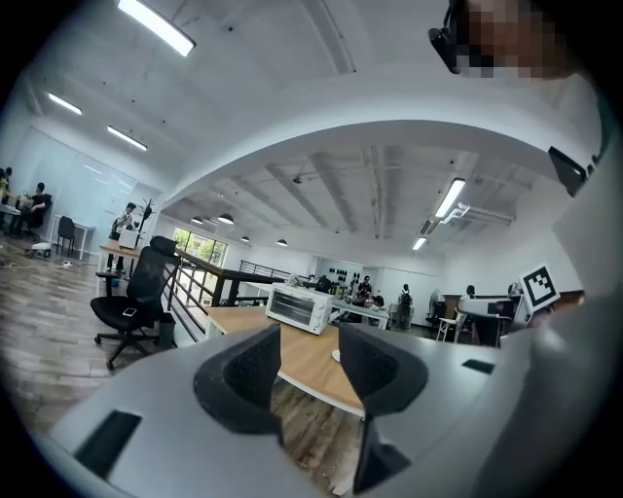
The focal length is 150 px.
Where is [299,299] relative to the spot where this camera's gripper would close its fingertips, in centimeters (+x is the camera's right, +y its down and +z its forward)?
(-7.9, 28.5, 86.5)

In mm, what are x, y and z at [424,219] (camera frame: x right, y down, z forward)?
(3538, -945, 3783)

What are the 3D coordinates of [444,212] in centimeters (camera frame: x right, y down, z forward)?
(274.7, -76.7, 232.4)

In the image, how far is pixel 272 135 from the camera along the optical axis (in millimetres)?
1259

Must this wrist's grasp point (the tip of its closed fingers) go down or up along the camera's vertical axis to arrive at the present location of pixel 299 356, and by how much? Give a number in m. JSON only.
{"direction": "down", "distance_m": 0.461}

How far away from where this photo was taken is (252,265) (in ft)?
24.054

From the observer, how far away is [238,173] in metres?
1.681

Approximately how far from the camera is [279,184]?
4.475 m

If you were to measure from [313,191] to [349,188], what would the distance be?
4.169ft

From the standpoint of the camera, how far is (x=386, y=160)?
7.751ft

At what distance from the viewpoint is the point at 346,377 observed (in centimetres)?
49.1

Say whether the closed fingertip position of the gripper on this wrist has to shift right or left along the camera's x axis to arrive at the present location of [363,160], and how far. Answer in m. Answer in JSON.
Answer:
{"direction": "right", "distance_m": 1.002}

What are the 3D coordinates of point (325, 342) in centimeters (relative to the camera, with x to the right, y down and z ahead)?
(9.8, 57.7, 81.7)

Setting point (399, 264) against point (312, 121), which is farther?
point (399, 264)

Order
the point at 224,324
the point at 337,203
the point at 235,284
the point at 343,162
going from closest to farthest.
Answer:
the point at 224,324 < the point at 235,284 < the point at 343,162 < the point at 337,203

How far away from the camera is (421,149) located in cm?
187.0

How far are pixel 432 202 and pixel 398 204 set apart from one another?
36.37 inches

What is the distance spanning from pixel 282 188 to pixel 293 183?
466 mm

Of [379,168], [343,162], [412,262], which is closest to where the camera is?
[379,168]

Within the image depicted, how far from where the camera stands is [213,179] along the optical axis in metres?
1.914

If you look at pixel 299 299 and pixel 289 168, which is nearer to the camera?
pixel 299 299

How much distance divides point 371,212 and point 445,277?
13.555 feet

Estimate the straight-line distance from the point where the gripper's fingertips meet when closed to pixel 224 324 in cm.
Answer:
88.4

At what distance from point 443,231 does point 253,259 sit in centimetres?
835.0

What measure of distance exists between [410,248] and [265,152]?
21.212 feet

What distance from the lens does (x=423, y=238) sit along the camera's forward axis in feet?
12.354

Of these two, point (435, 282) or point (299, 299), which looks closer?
point (299, 299)
